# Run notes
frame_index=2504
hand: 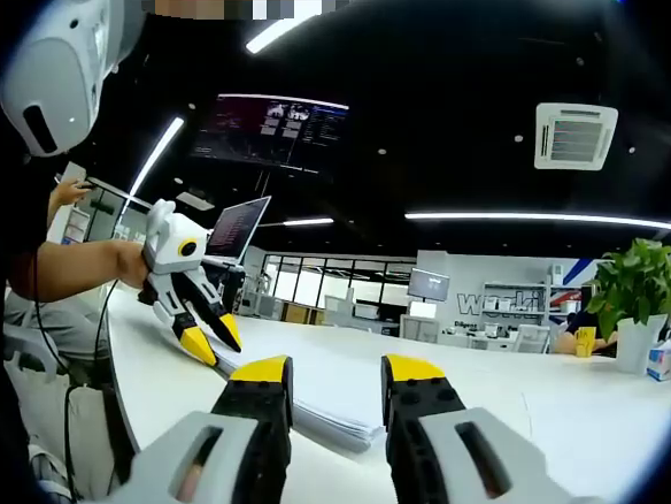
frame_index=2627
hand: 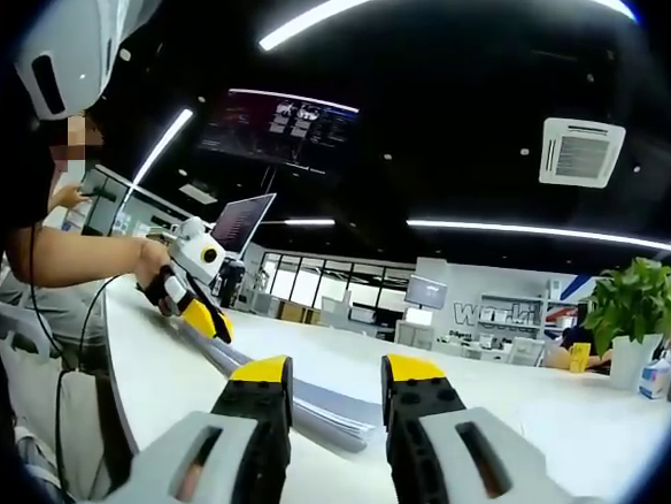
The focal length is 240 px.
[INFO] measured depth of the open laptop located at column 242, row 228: 0.73 m
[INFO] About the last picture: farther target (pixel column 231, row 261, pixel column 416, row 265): pixel column 416, row 265
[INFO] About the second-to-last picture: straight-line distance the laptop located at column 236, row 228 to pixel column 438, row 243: 5.01 m
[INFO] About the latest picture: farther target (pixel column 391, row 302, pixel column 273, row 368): pixel column 391, row 302
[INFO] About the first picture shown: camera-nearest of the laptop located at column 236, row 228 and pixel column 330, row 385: pixel column 330, row 385
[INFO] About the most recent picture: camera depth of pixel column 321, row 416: 0.14 m
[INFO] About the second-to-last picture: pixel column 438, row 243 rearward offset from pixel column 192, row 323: 4.81 m
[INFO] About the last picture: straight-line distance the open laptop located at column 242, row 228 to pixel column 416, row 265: 5.20 m
